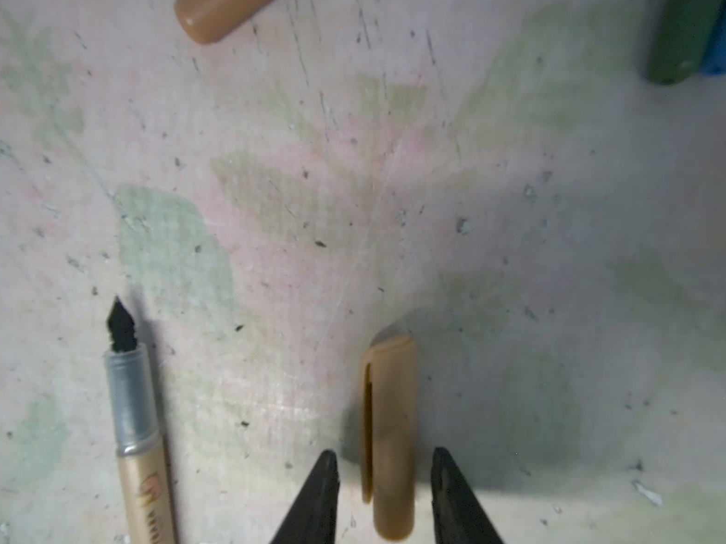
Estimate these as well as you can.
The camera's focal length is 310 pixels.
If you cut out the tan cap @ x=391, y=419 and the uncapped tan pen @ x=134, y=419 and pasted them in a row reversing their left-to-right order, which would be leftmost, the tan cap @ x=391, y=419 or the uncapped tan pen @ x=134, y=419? the tan cap
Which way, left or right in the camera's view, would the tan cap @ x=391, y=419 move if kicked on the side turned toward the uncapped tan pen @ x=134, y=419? right
